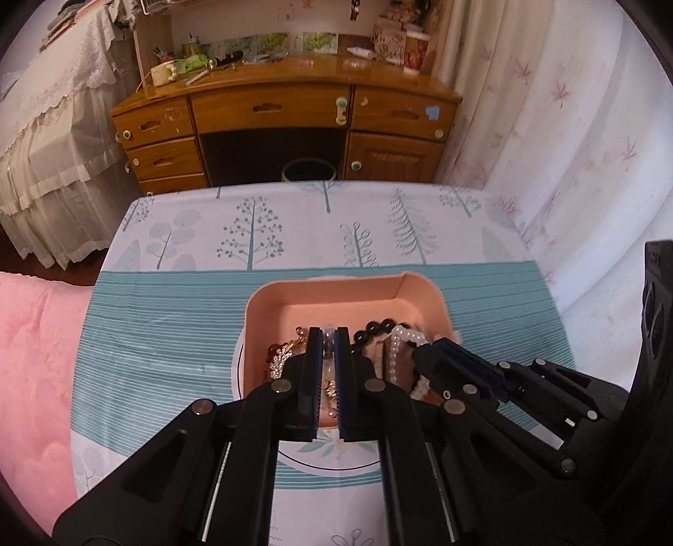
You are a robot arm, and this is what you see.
- What is the distance between the camera and the spot at pixel (x=495, y=258)?
Options: 8 inches | 13 inches
- 13 inches
- What's the distance to the spot at pixel (x=157, y=368) from the camera position?
Options: 8 inches | 13 inches | 19 inches | 29 inches
- 8 inches
- camera distance: the spot at pixel (x=364, y=452) less than the spot at pixel (x=537, y=361)?
Options: Yes | No
- No
- Report the depth value at the spot at pixel (x=275, y=263).
Options: 12 inches | 7 inches | 5 inches | 3 inches
- 12 inches
- Give me the range from the camera to the spot at pixel (x=519, y=141).
Options: 30 inches | 9 inches | 5 inches | 17 inches
- 17 inches
